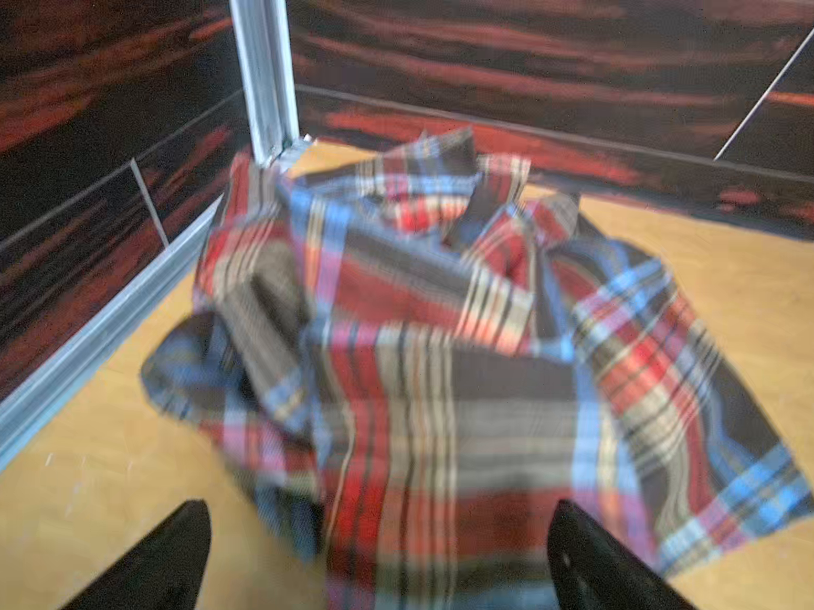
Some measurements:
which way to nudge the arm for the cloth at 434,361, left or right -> right
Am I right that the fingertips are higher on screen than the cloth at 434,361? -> no
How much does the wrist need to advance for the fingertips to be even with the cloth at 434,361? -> approx. 1.0 in
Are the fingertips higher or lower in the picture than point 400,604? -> higher
